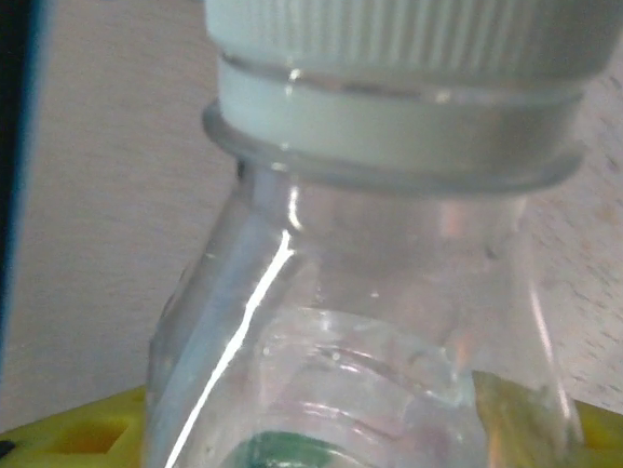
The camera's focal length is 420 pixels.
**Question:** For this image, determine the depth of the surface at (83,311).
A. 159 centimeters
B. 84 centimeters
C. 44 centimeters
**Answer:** C

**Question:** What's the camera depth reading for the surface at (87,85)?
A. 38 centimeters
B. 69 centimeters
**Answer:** A

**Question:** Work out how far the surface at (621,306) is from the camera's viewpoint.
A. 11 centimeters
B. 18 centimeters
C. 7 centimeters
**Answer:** B

